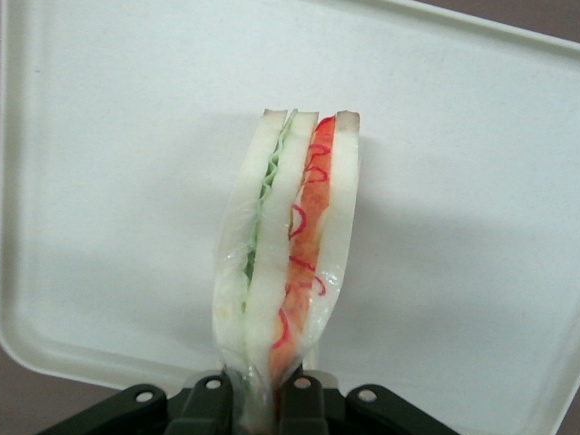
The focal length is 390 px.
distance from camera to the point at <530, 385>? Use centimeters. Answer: 25.7
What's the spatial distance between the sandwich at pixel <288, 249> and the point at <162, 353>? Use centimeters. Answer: 16.8
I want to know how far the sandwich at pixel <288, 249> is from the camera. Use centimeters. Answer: 14.4
